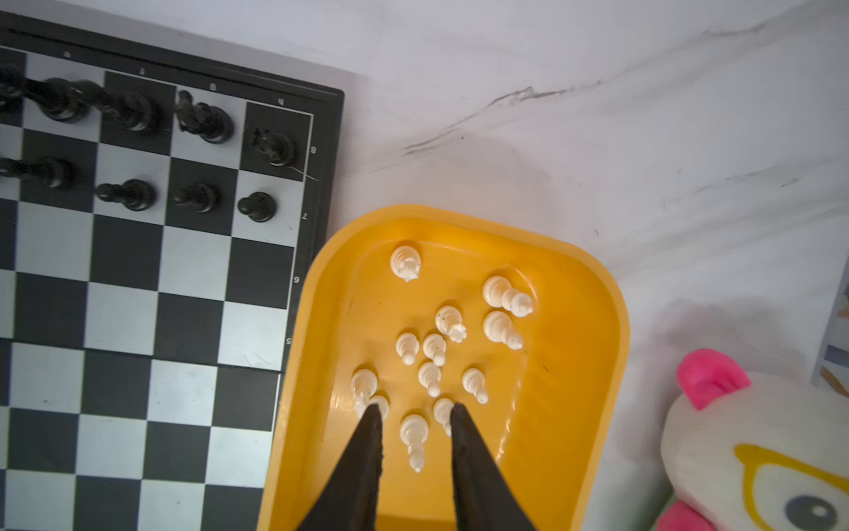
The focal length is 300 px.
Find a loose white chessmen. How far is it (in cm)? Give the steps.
Location: (431, 376)
Endpoints: (429, 361), (429, 394)
Apparent span = 394 - 361 = 33 px
Real span ≈ 2.2 cm
Depth = focal length * real span / apparent span = 300 * 2.2 / 33 = 20.0 cm
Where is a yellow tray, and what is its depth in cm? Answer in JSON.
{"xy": [593, 367], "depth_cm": 16.4}
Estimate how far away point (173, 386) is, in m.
0.174
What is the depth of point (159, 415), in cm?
17.5
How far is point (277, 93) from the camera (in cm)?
16.5
